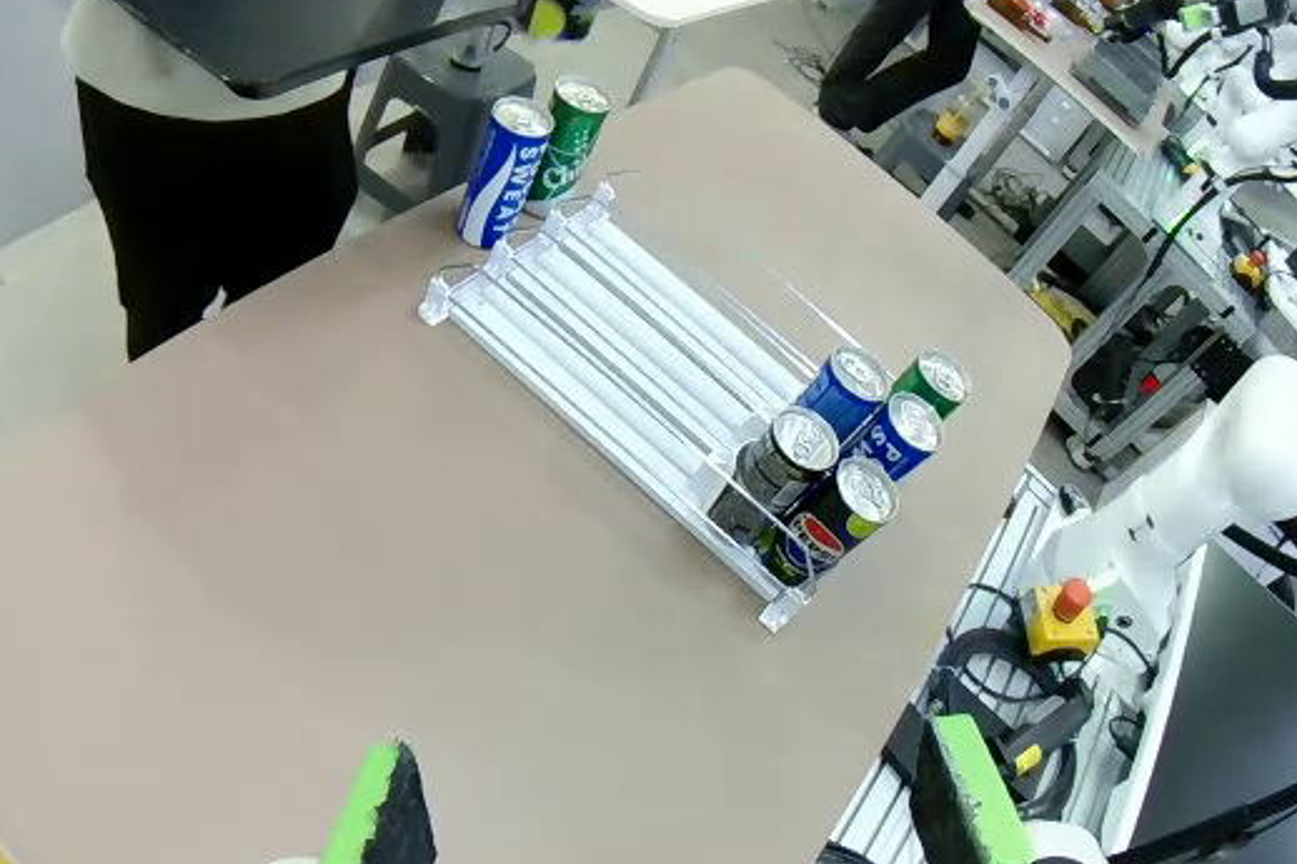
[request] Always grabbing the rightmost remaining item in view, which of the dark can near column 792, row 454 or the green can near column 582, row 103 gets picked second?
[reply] The green can
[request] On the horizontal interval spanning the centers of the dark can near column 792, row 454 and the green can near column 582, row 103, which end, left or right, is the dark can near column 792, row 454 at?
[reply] Right
